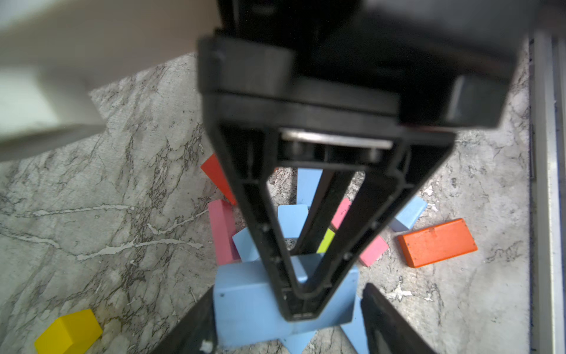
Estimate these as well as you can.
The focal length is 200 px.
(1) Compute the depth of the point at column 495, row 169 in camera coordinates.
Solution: Depth: 21.0 cm.
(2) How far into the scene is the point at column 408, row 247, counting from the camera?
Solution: About 18.5 cm.
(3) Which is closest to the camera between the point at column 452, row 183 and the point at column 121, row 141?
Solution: That would be the point at column 452, row 183.
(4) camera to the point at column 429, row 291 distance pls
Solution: Depth: 18.6 cm.
